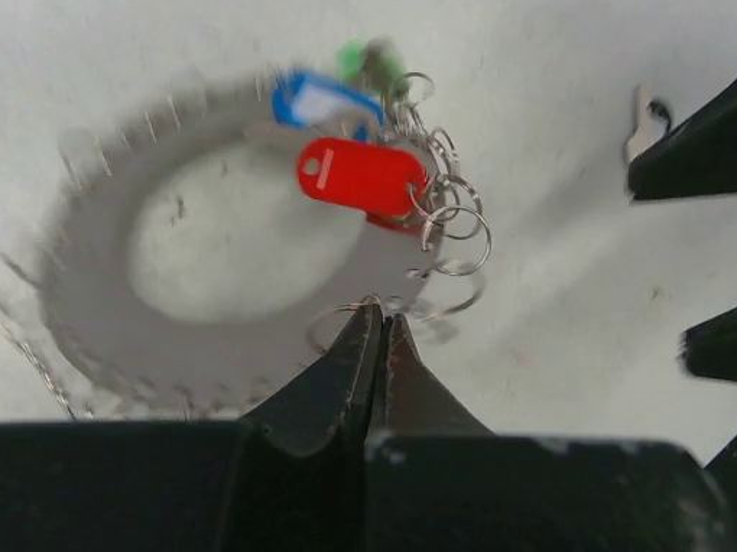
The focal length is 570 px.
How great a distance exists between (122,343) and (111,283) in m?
0.023

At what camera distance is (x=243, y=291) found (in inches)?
9.33

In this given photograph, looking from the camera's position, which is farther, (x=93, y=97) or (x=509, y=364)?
(x=509, y=364)

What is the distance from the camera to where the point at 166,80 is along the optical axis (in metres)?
0.232

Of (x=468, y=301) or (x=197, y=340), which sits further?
(x=468, y=301)

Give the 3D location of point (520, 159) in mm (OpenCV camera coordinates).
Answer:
(78, -60, 285)

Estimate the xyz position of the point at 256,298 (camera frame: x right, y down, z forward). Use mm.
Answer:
(-46, 9, 239)

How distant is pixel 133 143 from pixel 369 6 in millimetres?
123

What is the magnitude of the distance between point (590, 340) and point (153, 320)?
213mm

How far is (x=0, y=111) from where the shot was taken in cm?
21.3

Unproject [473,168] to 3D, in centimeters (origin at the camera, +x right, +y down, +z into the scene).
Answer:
(5.2, -5.3, 27.6)

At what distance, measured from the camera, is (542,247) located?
0.944ft

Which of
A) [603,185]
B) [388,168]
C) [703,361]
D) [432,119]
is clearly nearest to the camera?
[703,361]

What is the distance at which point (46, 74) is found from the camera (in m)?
0.218

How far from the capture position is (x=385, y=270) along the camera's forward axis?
25.6cm

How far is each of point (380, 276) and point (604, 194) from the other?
139mm

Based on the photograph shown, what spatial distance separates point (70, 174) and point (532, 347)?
219mm

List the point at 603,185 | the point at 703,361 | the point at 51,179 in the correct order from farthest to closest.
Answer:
the point at 603,185, the point at 51,179, the point at 703,361

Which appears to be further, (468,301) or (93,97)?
(468,301)

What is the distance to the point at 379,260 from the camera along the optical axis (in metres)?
0.255

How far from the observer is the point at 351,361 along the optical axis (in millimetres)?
105

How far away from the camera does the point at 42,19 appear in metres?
0.218

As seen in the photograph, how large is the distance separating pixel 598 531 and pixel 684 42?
0.379 m
